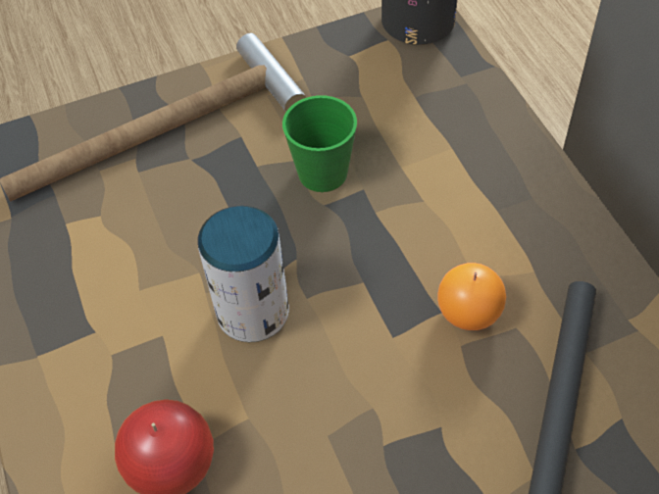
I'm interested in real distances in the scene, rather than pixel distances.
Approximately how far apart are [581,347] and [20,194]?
0.557 m

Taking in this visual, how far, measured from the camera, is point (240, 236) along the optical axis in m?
0.745

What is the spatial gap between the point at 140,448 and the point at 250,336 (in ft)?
0.509

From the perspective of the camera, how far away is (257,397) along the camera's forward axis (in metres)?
0.797

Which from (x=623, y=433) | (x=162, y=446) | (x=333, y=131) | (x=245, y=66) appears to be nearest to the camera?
(x=162, y=446)

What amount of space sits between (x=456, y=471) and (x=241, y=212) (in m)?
0.275

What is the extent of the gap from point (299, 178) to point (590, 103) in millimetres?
618

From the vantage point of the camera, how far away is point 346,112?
89.2cm

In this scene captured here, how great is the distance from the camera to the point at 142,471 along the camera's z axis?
69.9 cm

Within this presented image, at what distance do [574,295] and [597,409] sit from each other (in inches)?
4.01

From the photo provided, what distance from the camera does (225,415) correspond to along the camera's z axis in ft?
2.586

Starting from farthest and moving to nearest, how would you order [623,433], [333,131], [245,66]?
[245,66], [333,131], [623,433]

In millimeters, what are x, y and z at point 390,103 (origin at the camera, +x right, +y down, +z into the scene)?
(66, -154, 991)

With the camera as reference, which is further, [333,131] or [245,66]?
[245,66]

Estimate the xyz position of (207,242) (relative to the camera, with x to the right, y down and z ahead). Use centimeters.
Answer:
(-9.8, -0.4, 74.3)

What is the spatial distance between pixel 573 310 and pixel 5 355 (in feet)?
1.660

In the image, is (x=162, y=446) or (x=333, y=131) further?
(x=333, y=131)

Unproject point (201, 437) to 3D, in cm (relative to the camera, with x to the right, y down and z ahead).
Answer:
(-9.9, 14.8, 71.7)

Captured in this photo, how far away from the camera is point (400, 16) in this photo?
1.009 meters

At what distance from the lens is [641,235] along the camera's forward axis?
1.356 m

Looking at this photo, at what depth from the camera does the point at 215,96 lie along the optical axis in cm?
97.5

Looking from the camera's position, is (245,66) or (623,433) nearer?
(623,433)

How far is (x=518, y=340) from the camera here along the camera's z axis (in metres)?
0.819
